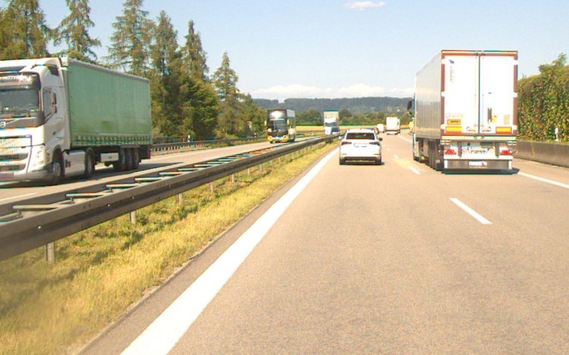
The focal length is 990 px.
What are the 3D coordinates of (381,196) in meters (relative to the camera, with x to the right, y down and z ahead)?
(2.17, 0.41, 22.10)

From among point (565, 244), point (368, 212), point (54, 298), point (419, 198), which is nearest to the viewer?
point (54, 298)

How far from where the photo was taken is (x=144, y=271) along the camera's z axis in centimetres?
1018

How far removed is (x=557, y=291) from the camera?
30.3 ft

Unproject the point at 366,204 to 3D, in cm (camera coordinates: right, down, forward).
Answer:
(161, 51, 1951)

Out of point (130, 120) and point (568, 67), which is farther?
point (568, 67)

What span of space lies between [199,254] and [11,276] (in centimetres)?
287

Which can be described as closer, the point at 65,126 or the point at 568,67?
the point at 65,126

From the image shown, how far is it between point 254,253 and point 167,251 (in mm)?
1107

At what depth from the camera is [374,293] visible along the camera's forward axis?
9.28 metres

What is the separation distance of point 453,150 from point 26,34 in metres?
34.5

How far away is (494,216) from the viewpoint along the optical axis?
17.2 m

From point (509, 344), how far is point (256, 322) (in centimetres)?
198

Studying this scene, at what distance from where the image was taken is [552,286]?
9486 millimetres

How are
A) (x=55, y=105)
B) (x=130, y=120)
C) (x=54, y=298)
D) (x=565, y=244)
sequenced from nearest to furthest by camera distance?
1. (x=54, y=298)
2. (x=565, y=244)
3. (x=55, y=105)
4. (x=130, y=120)

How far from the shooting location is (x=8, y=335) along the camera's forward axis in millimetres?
7254

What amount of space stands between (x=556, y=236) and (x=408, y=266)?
3839 mm

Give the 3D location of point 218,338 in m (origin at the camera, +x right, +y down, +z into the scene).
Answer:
(-0.47, 1.11, 7.35)

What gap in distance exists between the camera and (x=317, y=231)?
14618 mm

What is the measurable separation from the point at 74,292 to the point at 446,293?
3.35 metres

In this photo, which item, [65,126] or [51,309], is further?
[65,126]

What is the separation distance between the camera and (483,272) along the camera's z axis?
10485 millimetres

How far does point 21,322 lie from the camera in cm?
754
